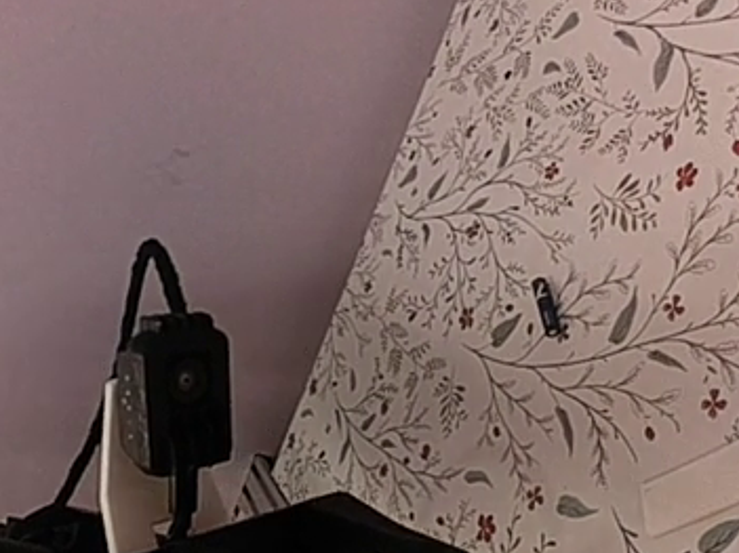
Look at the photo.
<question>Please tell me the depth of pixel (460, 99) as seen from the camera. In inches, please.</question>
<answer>About 25.8 inches</answer>
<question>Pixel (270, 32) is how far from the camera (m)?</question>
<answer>About 0.723 meters</answer>
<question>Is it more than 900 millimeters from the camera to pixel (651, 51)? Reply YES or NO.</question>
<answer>NO</answer>
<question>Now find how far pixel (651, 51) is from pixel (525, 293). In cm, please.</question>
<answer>About 18.7 centimeters</answer>
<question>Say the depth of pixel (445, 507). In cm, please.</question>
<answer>About 48.0 centimeters</answer>
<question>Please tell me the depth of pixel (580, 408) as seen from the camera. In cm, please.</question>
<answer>About 40.5 centimeters</answer>
